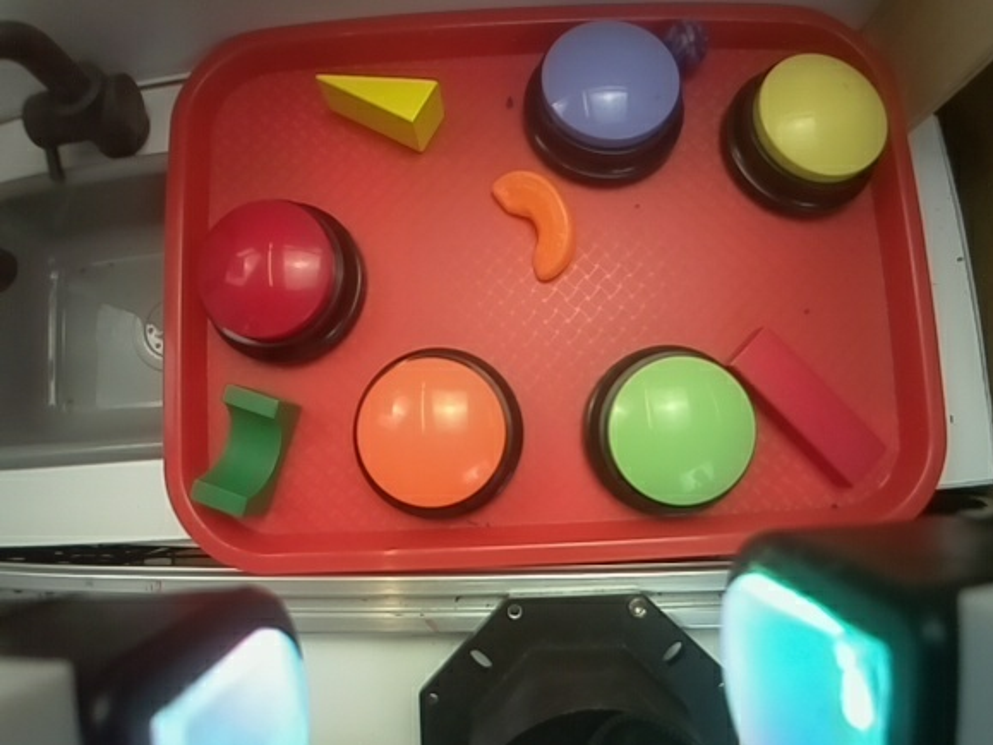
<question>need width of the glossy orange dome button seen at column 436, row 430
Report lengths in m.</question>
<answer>Roughly 0.08 metres</answer>
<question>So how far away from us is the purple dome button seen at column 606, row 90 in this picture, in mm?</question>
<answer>Roughly 279 millimetres</answer>
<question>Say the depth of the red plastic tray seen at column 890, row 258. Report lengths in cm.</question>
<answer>Roughly 30 centimetres</answer>
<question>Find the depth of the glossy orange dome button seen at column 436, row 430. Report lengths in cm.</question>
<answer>Roughly 26 centimetres</answer>
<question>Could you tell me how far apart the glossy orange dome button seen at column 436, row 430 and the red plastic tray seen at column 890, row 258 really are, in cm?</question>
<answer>Roughly 27 centimetres</answer>
